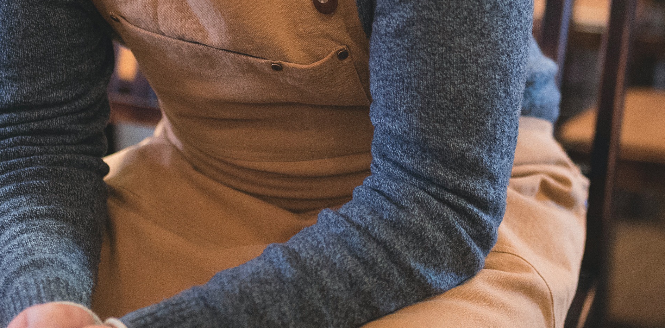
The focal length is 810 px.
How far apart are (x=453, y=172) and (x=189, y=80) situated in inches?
9.5

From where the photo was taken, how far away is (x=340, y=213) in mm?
517

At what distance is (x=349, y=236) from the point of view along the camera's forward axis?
1.64 ft

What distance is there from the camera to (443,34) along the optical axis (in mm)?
469

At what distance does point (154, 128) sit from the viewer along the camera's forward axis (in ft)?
3.98

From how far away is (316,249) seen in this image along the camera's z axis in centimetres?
50

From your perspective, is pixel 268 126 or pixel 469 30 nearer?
pixel 469 30

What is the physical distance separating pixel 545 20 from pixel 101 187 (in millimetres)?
508

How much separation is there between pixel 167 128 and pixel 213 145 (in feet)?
0.34

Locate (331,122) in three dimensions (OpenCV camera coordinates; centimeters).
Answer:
(0, -3, 61)

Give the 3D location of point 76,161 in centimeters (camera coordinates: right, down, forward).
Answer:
(-20, 0, 65)

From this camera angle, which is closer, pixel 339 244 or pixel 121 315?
pixel 339 244

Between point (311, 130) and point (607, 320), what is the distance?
2.47 ft

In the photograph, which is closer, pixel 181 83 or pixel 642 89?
pixel 181 83

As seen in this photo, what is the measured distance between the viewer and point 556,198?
672 millimetres

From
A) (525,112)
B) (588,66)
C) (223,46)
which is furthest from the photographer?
(588,66)

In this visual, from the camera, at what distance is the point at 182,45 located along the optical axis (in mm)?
591

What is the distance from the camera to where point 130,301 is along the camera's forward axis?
59 cm

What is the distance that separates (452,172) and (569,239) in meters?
0.19

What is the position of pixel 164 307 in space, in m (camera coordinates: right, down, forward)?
(-0.09, 0.08, 0.47)

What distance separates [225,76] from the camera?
0.60 meters

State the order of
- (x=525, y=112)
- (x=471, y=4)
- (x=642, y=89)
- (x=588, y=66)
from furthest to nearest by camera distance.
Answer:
(x=588, y=66)
(x=642, y=89)
(x=525, y=112)
(x=471, y=4)

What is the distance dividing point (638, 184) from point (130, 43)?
78cm
